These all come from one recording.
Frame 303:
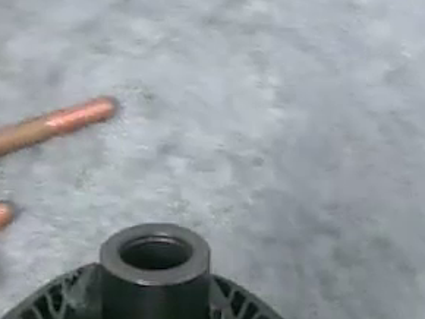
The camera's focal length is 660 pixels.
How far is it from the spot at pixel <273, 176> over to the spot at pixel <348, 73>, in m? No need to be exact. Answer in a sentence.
The estimated distance from the spot at pixel <348, 73> to the spot at pixel <273, 176> is 0.06 metres.

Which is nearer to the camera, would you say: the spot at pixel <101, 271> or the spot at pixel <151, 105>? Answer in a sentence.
From the camera's viewpoint, the closer of the spot at pixel <101, 271> and the spot at pixel <151, 105> is the spot at pixel <101, 271>.

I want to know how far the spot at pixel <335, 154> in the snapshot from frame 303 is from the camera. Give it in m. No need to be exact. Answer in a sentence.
Relative to the camera, the spot at pixel <335, 154> in the snapshot from frame 303 sits at a depth of 0.27 metres.

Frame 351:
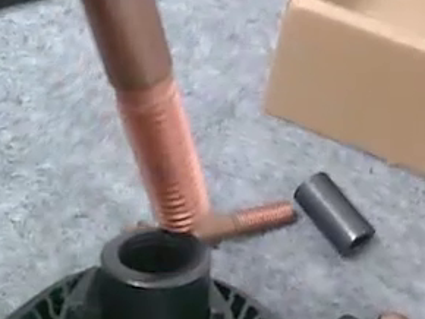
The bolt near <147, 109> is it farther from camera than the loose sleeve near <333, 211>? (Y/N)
N

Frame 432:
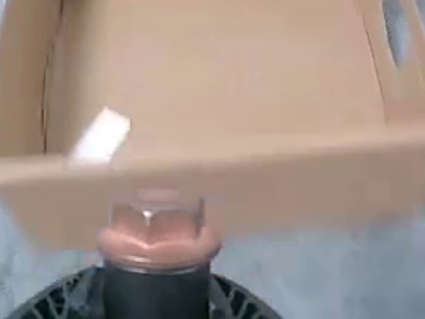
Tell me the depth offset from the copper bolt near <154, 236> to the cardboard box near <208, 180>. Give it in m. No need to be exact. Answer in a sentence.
The range offset of the cardboard box near <208, 180> beyond the copper bolt near <154, 236> is 0.15 metres.

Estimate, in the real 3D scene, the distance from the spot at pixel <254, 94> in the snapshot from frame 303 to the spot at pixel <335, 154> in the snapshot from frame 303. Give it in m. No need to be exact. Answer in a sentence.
The spot at pixel <254, 94> in the snapshot from frame 303 and the spot at pixel <335, 154> in the snapshot from frame 303 sit about 0.04 metres from each other.

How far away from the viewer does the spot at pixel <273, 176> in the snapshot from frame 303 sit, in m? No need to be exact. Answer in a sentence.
The distance between the lens and the spot at pixel <273, 176> in the snapshot from frame 303 is 0.26 metres.

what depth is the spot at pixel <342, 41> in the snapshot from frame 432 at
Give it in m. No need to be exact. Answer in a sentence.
The spot at pixel <342, 41> in the snapshot from frame 432 lies at roughly 0.38 metres from the camera.

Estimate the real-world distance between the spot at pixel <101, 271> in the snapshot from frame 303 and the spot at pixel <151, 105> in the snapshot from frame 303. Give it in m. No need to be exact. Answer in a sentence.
The spot at pixel <101, 271> in the snapshot from frame 303 and the spot at pixel <151, 105> in the snapshot from frame 303 sit about 0.16 metres from each other.

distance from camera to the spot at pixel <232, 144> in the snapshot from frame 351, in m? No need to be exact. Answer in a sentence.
The spot at pixel <232, 144> in the snapshot from frame 351 has a depth from the camera of 0.31 metres.

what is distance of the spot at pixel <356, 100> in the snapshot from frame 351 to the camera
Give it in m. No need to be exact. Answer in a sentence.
The image puts the spot at pixel <356, 100> in the snapshot from frame 351 at a depth of 0.29 metres.

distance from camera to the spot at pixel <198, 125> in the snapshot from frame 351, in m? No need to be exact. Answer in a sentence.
The range from the camera to the spot at pixel <198, 125> in the snapshot from frame 351 is 0.32 metres.

